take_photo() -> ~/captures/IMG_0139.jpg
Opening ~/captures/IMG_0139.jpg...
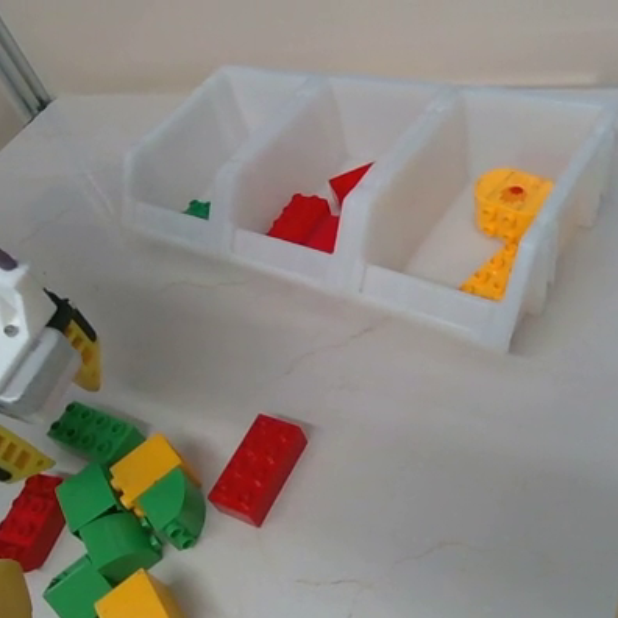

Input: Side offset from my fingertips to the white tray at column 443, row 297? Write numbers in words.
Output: Right: seventy-five millimetres
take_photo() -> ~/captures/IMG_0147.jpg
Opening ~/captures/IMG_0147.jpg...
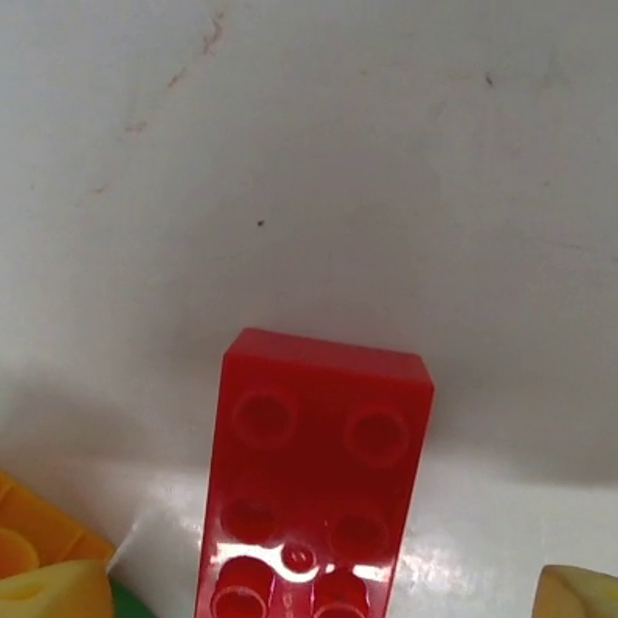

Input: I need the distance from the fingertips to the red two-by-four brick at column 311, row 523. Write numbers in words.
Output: Eleven millimetres
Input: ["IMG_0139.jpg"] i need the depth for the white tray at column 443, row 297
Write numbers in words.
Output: Three hundred seventy-nine millimetres
